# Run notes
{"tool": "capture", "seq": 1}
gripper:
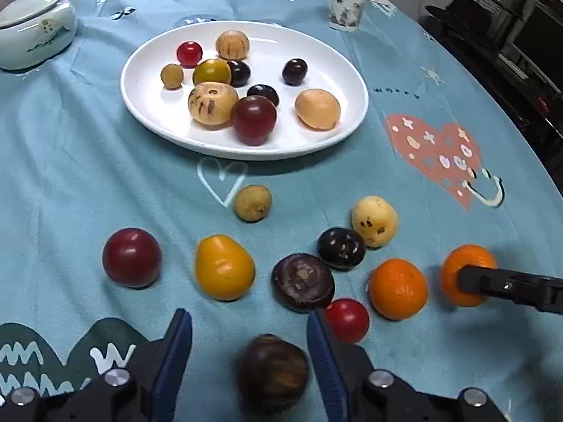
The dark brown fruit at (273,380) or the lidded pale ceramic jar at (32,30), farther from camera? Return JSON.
{"answer": "lidded pale ceramic jar"}

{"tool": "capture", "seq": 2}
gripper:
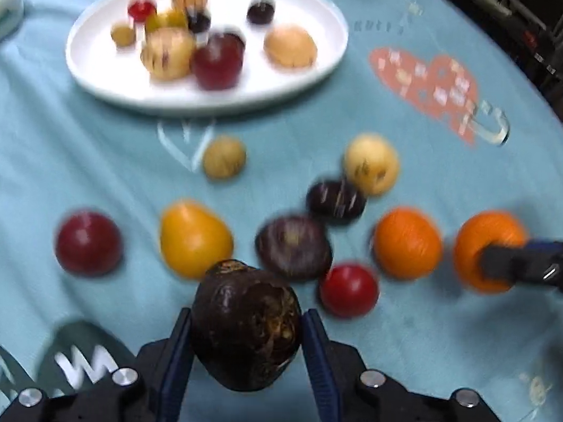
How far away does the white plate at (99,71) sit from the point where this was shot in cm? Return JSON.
{"answer_cm": 23.2}

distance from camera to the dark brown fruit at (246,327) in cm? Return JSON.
{"answer_cm": 10.4}

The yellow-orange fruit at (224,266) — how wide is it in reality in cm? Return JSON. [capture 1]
{"answer_cm": 3.9}

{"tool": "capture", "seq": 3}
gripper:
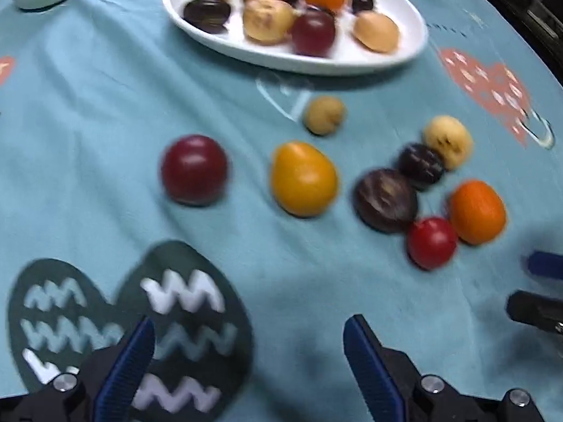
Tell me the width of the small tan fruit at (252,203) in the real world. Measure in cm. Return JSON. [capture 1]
{"answer_cm": 2.9}

